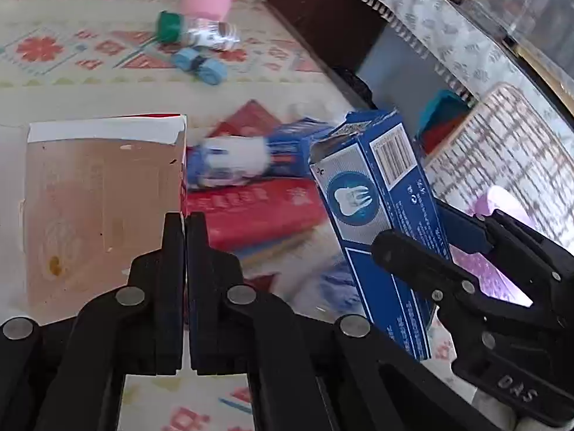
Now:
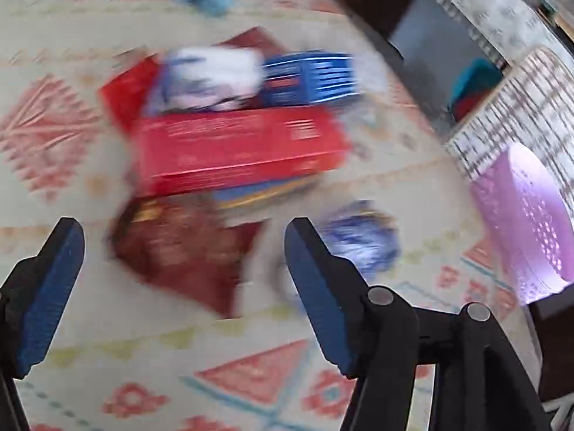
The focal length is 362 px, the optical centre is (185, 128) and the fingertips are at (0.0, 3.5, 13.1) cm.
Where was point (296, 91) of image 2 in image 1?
[293, 165]
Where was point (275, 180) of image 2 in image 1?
[278, 239]
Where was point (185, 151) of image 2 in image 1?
[213, 223]
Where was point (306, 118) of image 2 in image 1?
[301, 187]
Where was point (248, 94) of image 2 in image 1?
[258, 173]
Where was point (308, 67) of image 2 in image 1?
[304, 145]
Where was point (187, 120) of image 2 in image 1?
[211, 196]
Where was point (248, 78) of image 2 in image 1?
[260, 162]
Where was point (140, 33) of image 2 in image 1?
[147, 102]
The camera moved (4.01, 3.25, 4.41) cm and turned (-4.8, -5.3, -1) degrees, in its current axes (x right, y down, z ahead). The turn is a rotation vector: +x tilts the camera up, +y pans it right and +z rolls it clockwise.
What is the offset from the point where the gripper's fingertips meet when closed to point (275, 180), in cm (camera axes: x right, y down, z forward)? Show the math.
Same point in image 1: (278, 239)
Lens distortion: too large to triangulate
Depth ≈ 21.8 cm
Right of the camera ≈ 5.6 cm
Down from the camera ≈ 3.2 cm
From the fingertips = (right, down, depth) - fingertips = (5.6, 3.2, 21.8) - (0.0, 3.5, 13.1) = (5.6, -0.3, 8.7) cm
If I closed now, would that point be between the fingertips? no
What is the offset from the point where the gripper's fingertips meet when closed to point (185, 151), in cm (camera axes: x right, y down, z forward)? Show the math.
Same point in image 1: (213, 223)
Lens distortion: small
Corrected for the turn = (213, 223) rotated by (4.8, 5.3, 1) degrees = (245, 193)
Parallax in x = 245 - 185 = 60 px
Pixels from centre = 245 - 185 = 60 px
Depth = (focal length · move right - pixels from centre · move ahead) / parallax = (362 · 4.01 - 60 · 4.41) / 60 = (1451.62 - 264.6) / 60 = 1187.02 / 60 = 19.8 cm
Right of the camera = (x - centre x) · depth / focal length = (185 - 185) · 19.8 / 362 = 0.0 cm
Down from the camera = (y - centre y) · depth / focal length = (151 - 128) · 19.8 / 362 = 1.3 cm
From the fingertips = (right, down, depth) - fingertips = (0.0, 1.3, 19.8) - (0.0, 3.5, 13.1) = (0.0, -2.2, 6.7) cm
If I closed now, would that point be between the fingertips? no
